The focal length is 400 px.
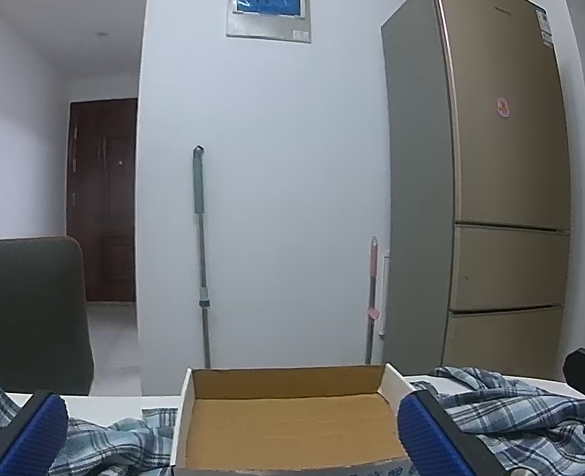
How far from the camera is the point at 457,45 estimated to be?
3.329 feet

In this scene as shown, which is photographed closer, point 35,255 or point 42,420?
point 42,420

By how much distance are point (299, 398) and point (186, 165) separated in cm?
109.9

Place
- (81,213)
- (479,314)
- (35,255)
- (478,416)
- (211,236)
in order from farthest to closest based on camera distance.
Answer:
(81,213), (211,236), (479,314), (35,255), (478,416)

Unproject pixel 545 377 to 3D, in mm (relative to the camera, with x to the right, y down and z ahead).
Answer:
(931, 462, 1160)

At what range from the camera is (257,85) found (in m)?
1.406

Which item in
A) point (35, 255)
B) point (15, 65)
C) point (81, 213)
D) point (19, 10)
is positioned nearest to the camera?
point (35, 255)

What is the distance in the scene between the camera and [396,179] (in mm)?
1455

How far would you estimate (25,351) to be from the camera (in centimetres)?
84.8

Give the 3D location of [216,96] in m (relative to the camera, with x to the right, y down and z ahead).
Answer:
(-0.265, -0.523, 1.378)

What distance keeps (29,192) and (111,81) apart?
1.577 m

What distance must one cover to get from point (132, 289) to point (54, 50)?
2.509 metres

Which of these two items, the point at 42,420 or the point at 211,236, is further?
the point at 211,236

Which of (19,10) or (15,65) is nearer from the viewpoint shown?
(19,10)

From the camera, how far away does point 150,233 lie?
1353 millimetres

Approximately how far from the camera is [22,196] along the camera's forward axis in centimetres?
266.3

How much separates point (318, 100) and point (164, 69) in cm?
58.2

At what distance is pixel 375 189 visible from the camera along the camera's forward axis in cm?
151.4

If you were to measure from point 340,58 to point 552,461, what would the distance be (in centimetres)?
149.0

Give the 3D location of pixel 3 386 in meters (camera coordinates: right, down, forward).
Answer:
(-0.774, 0.391, 0.813)

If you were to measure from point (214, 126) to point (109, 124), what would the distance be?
9.547ft

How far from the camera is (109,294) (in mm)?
3760

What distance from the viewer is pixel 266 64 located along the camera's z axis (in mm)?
1408
